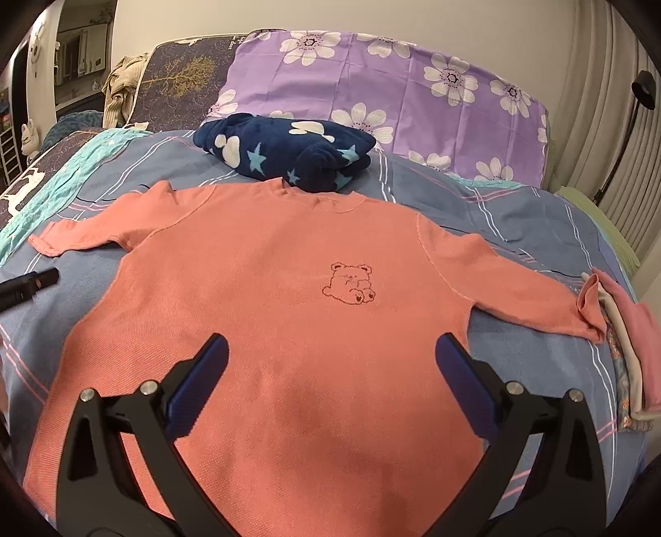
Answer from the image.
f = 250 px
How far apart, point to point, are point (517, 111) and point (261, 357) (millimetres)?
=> ~1293mm
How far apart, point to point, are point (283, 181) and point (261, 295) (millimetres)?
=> ~220mm
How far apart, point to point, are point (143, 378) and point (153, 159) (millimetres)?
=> ~583mm
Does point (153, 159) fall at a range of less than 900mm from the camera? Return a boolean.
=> True
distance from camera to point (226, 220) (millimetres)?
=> ~300mm
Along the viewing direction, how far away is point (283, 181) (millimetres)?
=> ~382mm
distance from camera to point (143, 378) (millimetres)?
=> ~141mm
